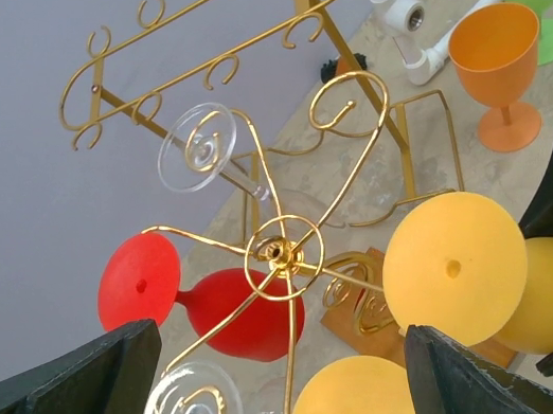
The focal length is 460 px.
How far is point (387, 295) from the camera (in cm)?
24.3
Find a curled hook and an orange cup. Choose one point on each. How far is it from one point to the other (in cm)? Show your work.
Curled hook: pixel (103, 27), depth ≈ 50.8 cm
Orange cup: pixel (493, 45), depth ≈ 48.7 cm
Difference across the image ≈ 43.2 cm
Depth difference = 50.8 - 48.7 = 2.1 cm
Total distance = √(difference across the image² + depth difference²) = √(43.2² + 2.1²) = 43.3 cm
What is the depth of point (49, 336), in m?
0.68
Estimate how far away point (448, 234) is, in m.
0.22
